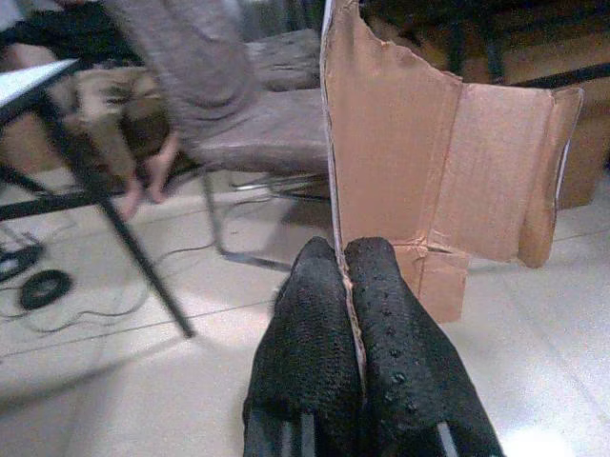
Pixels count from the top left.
The point at x=41, y=328 lies at roughly 113.6 cm from the camera.
The distance from the camera to the point at x=223, y=93 is 101.1 cm.
Between the point at x=431, y=78 and the point at x=77, y=340, the one that comes first in depth is the point at x=431, y=78.
The depth of the point at x=460, y=271 is 19.6 cm.
The camera sees the point at x=560, y=102 at a depth of 17.4 cm.
Judging by eye, the point at x=403, y=149 is 16.6 cm from the camera.
